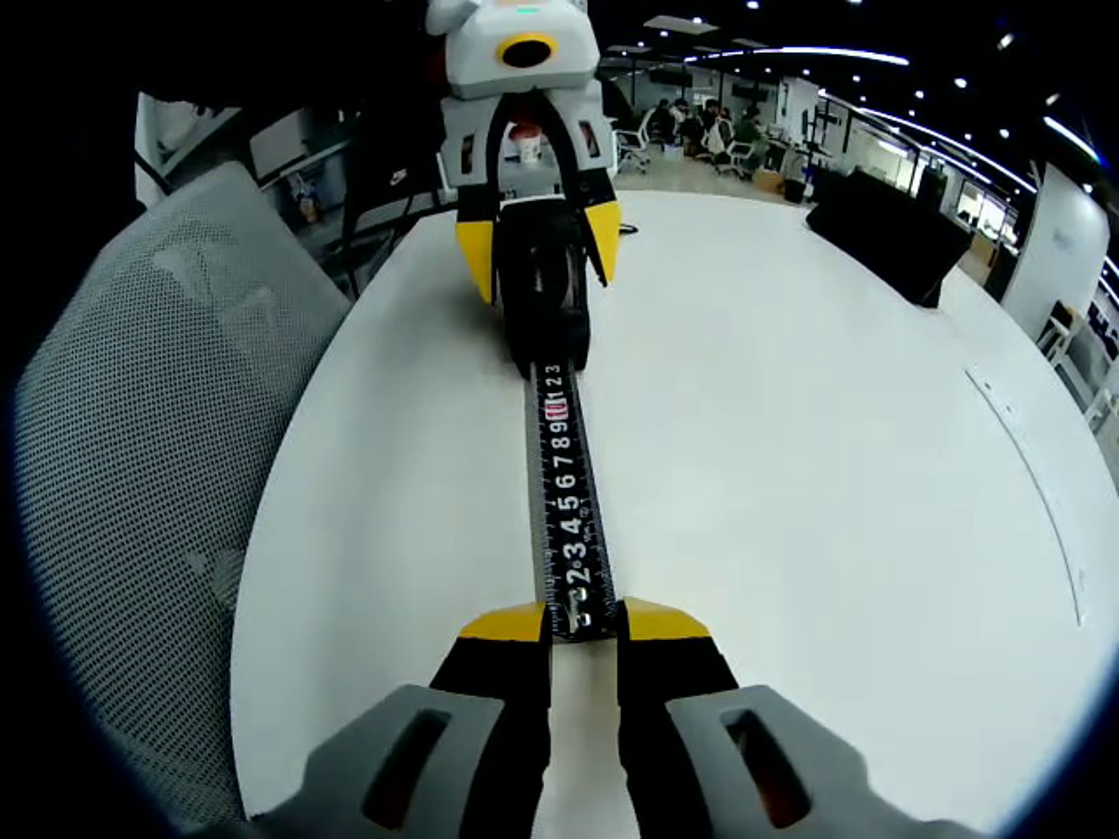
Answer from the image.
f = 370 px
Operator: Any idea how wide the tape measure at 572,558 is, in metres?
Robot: about 0.023 metres
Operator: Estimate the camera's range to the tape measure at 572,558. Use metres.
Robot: about 0.125 metres
